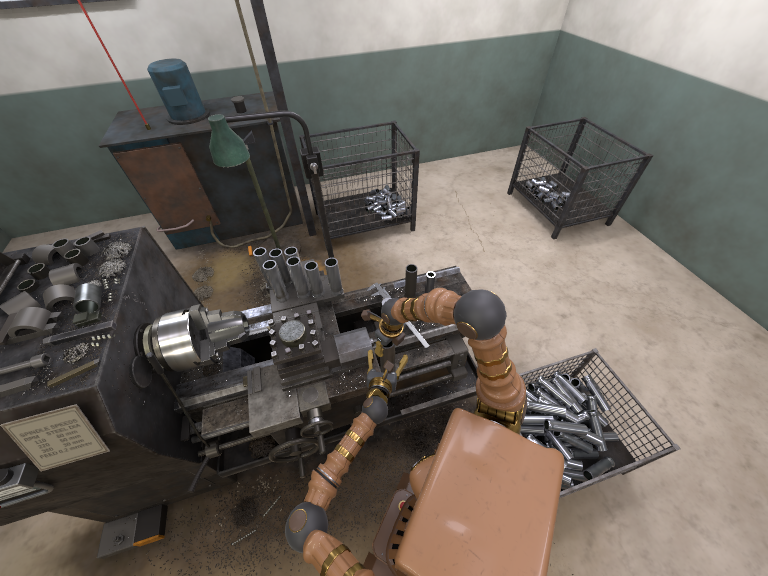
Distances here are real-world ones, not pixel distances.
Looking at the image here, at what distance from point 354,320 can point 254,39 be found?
2651 millimetres

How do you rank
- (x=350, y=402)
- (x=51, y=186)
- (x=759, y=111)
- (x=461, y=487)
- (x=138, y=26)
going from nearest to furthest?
(x=461, y=487), (x=350, y=402), (x=759, y=111), (x=138, y=26), (x=51, y=186)

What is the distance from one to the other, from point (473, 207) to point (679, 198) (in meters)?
1.659

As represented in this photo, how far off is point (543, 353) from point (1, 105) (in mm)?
4503

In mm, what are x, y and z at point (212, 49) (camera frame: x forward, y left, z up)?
(2710, 1404, 1953)

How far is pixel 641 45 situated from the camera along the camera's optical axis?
271.0cm

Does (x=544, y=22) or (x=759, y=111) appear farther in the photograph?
(x=544, y=22)

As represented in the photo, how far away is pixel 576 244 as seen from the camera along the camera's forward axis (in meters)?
3.015

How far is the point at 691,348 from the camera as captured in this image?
7.506ft

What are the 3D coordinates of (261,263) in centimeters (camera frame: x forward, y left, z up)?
(128.9, 47.7, 9.5)

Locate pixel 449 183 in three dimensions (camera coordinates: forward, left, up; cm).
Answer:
(373.8, -74.0, 118.0)

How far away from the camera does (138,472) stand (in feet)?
3.767

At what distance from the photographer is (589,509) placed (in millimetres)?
1696

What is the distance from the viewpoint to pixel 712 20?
2251 millimetres

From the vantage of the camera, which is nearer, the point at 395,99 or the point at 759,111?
the point at 759,111

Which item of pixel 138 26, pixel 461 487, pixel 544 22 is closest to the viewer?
pixel 461 487

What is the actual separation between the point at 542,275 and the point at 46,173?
4475 mm

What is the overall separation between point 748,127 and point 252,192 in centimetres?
366.9

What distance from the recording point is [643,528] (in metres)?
1.639

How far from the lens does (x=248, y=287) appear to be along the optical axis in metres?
2.771

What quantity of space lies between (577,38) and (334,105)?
2471 mm

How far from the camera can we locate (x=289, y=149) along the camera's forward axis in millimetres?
2542

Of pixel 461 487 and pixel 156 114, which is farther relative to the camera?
pixel 156 114
